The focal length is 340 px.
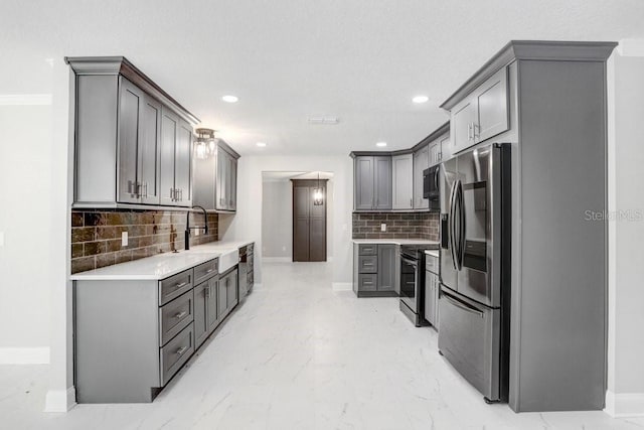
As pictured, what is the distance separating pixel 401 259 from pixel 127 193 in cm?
330

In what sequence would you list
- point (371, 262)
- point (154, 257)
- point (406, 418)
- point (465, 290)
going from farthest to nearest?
point (371, 262)
point (154, 257)
point (465, 290)
point (406, 418)

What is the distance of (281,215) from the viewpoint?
954cm

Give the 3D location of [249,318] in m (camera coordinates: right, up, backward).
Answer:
(-0.92, -1.30, -4.25)

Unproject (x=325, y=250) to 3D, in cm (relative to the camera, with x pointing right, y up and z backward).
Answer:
(10, -100, -959)

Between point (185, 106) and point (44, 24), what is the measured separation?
1.40 metres

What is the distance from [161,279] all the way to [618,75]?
10.9 ft

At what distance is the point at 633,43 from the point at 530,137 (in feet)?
2.74

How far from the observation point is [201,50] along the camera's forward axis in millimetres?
2203

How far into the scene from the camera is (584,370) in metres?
2.20

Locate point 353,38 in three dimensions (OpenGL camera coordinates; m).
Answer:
(0.19, 1.07, -2.05)

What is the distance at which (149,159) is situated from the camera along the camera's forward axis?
2.83 metres

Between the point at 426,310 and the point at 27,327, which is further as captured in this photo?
the point at 426,310

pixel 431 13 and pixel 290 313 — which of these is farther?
pixel 290 313

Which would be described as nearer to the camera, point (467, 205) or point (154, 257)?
point (467, 205)

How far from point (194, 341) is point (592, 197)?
323 cm

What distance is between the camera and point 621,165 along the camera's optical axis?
86.1 inches

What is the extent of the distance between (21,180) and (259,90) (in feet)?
7.34

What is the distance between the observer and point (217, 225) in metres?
5.89

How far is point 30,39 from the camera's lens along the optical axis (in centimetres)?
208

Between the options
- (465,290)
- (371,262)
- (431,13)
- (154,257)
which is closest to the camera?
(431,13)

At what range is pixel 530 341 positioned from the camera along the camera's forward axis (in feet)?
7.19

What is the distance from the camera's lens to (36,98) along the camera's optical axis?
9.77 ft
